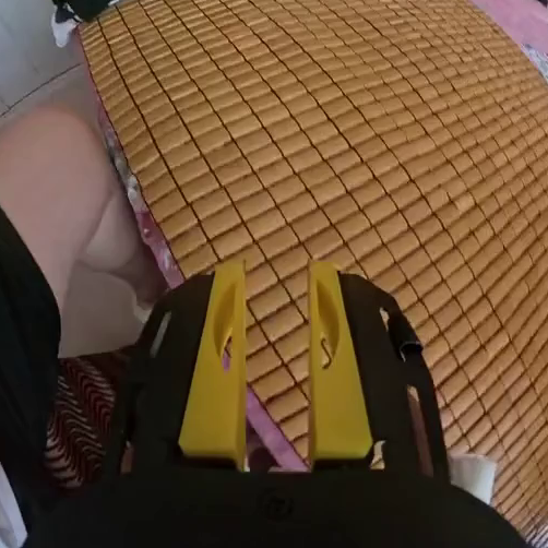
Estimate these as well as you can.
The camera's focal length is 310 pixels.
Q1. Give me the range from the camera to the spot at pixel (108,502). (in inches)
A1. Maybe 1.7 inches.

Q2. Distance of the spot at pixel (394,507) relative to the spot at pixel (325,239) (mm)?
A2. Close to 229 millimeters.

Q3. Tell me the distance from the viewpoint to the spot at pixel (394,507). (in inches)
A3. Roughly 1.7 inches from the viewpoint.

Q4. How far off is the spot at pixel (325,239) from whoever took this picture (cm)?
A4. I'd estimate 26.0 centimeters.

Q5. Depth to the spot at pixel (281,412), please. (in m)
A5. That's 0.224 meters.

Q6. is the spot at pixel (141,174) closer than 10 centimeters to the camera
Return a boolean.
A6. False

